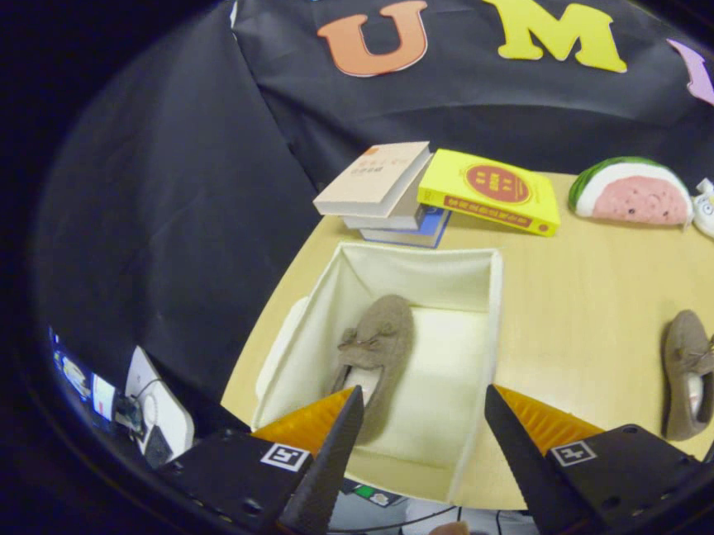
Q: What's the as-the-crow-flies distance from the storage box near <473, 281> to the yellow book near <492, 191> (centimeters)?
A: 24.7 cm or so.
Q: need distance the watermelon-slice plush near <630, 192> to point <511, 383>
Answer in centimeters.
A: Looks like 44.6 cm.
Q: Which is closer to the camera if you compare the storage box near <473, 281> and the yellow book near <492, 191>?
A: The nearer one is the storage box.
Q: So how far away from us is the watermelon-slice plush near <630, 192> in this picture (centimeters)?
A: The watermelon-slice plush near <630, 192> sits about 26.6 cm away.
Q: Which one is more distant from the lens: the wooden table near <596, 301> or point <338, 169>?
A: Point <338, 169> is the more distant one.
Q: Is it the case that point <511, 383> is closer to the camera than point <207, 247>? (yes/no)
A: Yes
